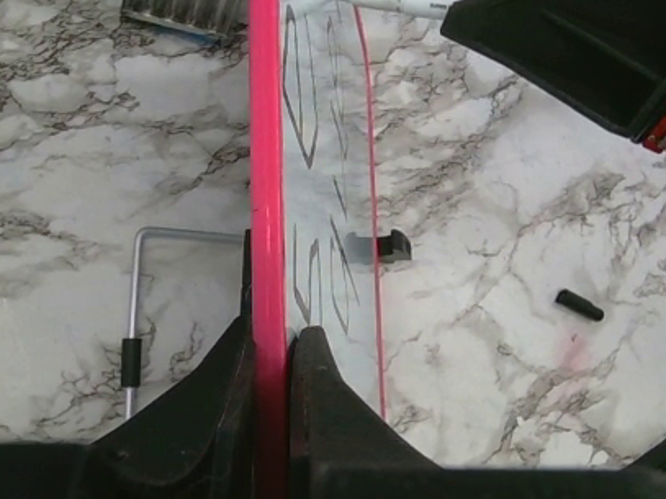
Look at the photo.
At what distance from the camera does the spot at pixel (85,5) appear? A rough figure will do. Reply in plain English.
The spot at pixel (85,5) sits about 14 inches away.
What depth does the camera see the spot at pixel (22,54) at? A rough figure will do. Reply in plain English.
14 inches from the camera.
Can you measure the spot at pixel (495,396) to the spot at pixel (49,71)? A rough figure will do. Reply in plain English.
14 inches
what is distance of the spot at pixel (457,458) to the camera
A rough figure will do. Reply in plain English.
Estimated at 17 inches.
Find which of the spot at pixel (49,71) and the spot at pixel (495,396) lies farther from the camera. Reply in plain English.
I think the spot at pixel (495,396).
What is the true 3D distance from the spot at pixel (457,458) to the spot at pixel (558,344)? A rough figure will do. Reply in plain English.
Close to 5 inches.
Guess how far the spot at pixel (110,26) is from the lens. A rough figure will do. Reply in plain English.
Around 15 inches.
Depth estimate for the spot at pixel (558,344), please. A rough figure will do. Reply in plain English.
Maybe 19 inches.
